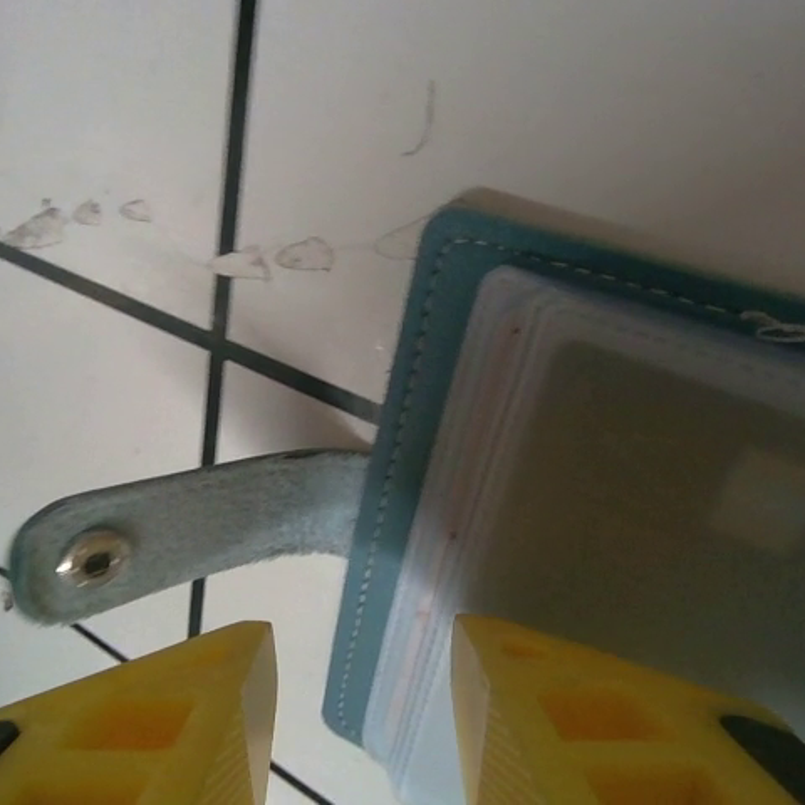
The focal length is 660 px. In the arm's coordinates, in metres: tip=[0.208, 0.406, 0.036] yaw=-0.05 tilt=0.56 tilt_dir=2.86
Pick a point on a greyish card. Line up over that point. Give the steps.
Greyish card: at (703, 487)
Where the gripper would land: (412, 597)
Error right in the picture ~ 0.038 m
Error up in the picture ~ 0.030 m
Picture right, in the arm's axes = (cos(yaw), sin(yaw)) = (cos(-0.05), sin(-0.05)) = (0.999, -0.050)
Picture up, in the arm's axes = (-sin(yaw), cos(yaw)) = (0.050, 0.999)
Move = error right * picture right + error up * picture up = 0.038 * (0.999, -0.050) + 0.030 * (0.050, 0.999) = (0.039, 0.028) m
Goal = tip + move = (0.208, 0.406) + (0.039, 0.028) = (0.247, 0.434) m
Distance to move = sqrt(0.039**2 + 0.028**2) = 0.048 m
Lined up already (within 0.02 m)? 0.048 >= 0.02, so no
